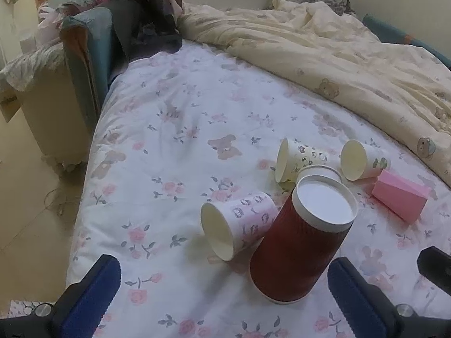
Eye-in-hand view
Prompt: To bring the red ribbed paper cup @ [315, 218] horizontally closer to the Hello Kitty cup @ [234, 224], is moving it leftward in the image the wrong way?
Response: no

Prompt: Using column numbers that increase to the right, is the column of the Hello Kitty cup @ [234, 224] the bigger number compared with the red ribbed paper cup @ [315, 218]?
Response: no

